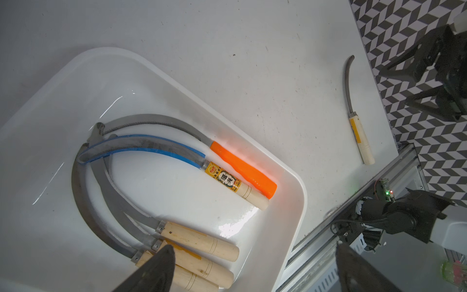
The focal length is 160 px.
Q1. gripper has to go left to reach the shallow white tray at (283, 227)?
A1. nope

Q2. Distance from the jaw tips to the shallow white tray at (283, 227) along the approach axis?
A2. about 14.0cm

Q3. Which way, and how far, should the hand shift sideways to be centered on the orange handle at (243, 168)?
A3. 0.5cm left

Q4. how far forward along the gripper's axis is the orange handle at (243, 168) relative to the finger tips
A4. about 19.0cm

